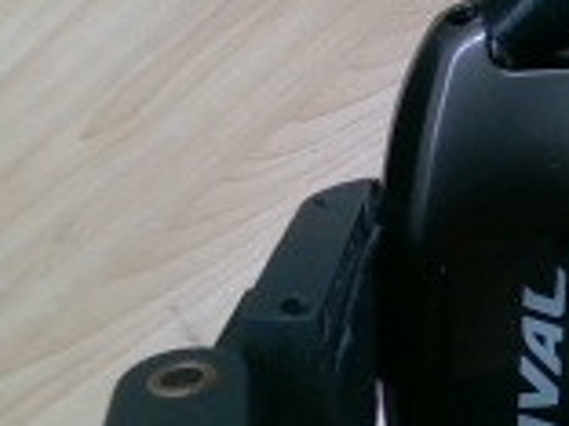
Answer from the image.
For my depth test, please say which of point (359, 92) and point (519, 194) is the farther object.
point (359, 92)
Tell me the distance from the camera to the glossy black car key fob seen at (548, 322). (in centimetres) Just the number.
8.9
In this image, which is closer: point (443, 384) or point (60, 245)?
point (443, 384)
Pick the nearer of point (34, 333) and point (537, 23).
point (537, 23)
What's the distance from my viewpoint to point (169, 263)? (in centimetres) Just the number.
32.0
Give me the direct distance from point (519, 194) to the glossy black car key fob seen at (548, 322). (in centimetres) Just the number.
1.6
